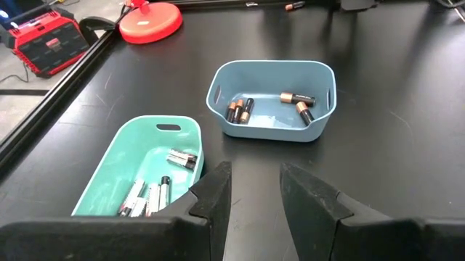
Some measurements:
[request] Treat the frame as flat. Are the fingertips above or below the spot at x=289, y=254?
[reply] In the frame, the fingertips are above the spot at x=289, y=254.
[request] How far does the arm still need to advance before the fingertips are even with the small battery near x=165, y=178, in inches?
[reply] 6.3 in forward.
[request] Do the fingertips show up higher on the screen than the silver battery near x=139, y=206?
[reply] Yes.
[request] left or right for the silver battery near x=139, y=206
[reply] Left, no doubt.
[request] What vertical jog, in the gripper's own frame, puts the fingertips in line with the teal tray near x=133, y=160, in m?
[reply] The TCP, moving up or down in the tool frame to center on the teal tray near x=133, y=160, needs to go 0.082 m down.
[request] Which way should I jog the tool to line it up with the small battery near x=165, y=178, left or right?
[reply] Easy: left.
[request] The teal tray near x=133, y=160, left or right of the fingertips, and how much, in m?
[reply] Probably 0.142 m to the left.
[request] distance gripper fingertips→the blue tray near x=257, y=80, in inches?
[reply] That's about 10.5 in.
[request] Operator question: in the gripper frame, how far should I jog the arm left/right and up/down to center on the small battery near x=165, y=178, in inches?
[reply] Move the gripper 3.8 in to the left and 3.9 in down.
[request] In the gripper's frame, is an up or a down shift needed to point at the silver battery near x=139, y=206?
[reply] Shift down.
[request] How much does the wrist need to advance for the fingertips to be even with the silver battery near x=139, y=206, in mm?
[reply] Looks like 129 mm.
